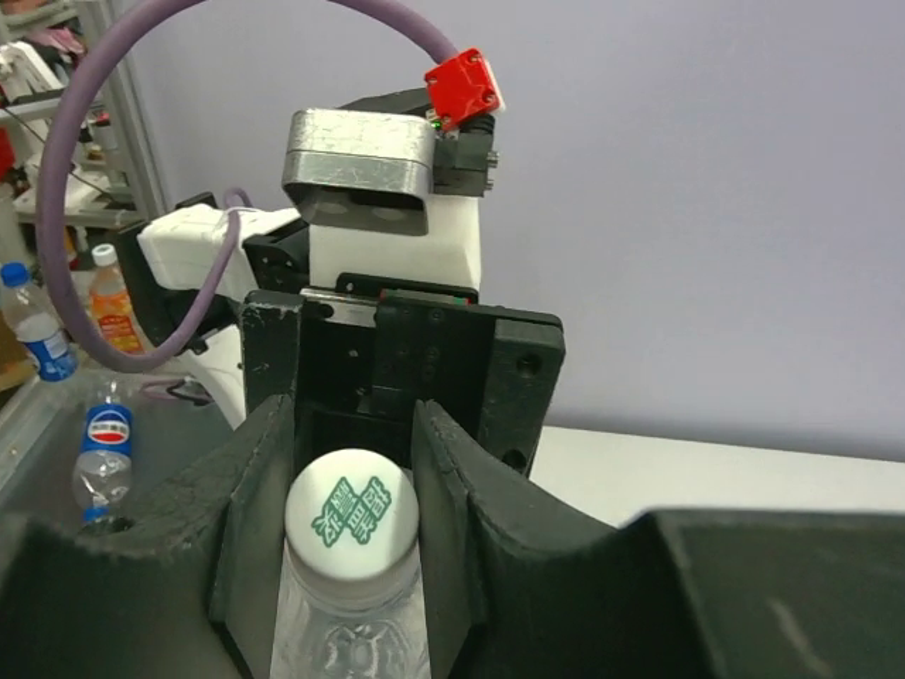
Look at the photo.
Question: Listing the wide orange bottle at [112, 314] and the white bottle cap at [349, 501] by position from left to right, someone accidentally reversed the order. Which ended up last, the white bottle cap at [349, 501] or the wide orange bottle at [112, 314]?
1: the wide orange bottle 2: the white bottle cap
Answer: 1

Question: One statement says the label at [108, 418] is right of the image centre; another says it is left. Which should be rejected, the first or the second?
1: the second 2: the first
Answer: 2

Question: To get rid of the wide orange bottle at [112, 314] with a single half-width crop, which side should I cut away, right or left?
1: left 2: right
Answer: 1

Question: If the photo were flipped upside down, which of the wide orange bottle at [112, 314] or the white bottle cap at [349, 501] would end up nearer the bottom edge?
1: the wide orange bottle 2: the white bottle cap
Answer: 1

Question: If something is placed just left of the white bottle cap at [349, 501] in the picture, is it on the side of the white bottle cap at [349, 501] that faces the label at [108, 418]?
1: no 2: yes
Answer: 2

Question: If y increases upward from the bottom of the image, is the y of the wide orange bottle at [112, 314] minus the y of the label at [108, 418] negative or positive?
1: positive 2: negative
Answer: 1

